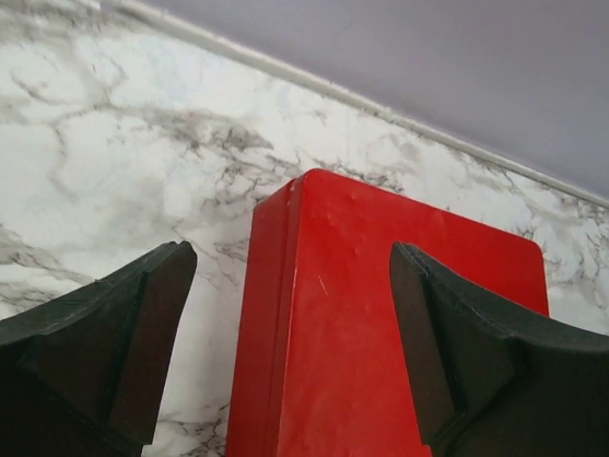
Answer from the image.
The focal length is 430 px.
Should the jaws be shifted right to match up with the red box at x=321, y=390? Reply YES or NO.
YES
